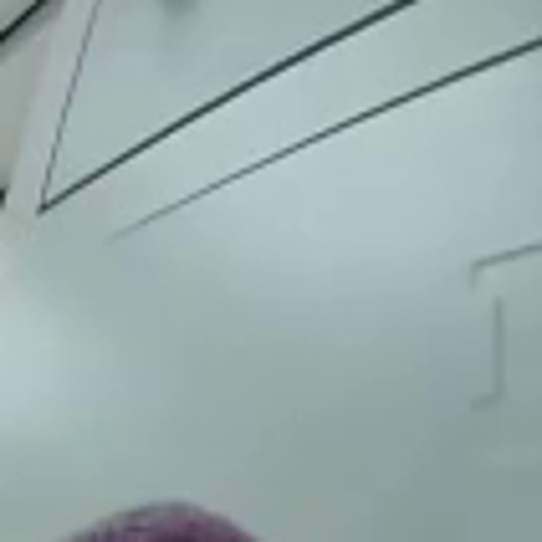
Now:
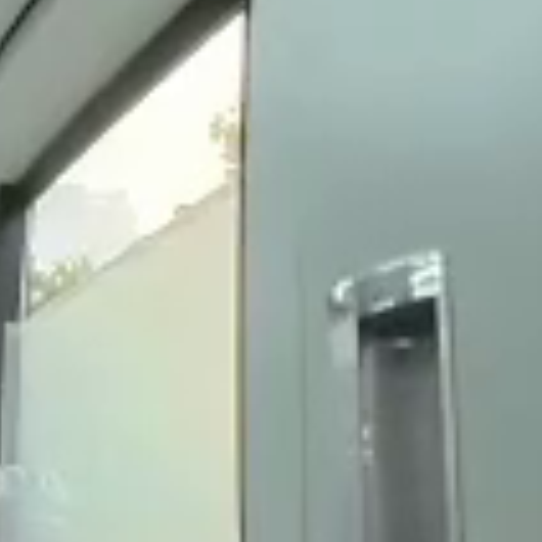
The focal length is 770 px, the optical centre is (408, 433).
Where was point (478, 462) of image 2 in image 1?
out of view
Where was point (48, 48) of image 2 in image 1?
out of view
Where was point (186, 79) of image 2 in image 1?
hidden
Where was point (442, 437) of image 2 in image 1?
out of view
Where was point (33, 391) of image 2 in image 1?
out of view
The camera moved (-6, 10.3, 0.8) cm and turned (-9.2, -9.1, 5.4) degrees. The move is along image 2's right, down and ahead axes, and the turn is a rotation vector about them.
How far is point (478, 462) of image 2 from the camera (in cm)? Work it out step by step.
In image 1: out of view, so can't triangulate
Depth ≈ 17.0 cm
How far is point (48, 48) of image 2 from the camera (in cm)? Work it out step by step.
In image 1: out of view, so can't triangulate
Depth ≈ 193.6 cm
